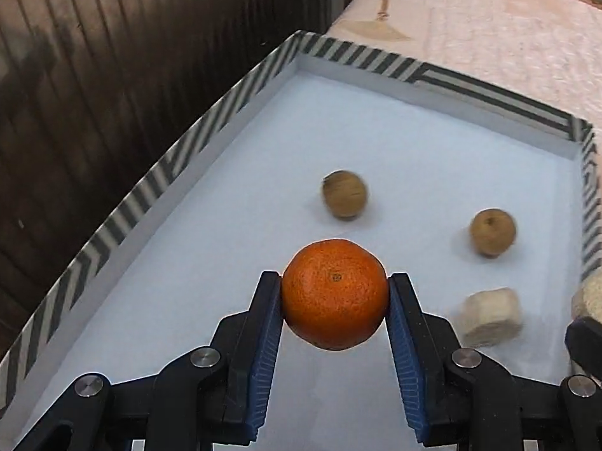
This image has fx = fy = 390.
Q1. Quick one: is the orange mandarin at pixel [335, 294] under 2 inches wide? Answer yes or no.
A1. Yes.

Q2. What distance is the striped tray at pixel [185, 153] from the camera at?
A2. Approx. 8.1 inches.

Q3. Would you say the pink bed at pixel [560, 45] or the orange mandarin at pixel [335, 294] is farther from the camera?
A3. The pink bed.

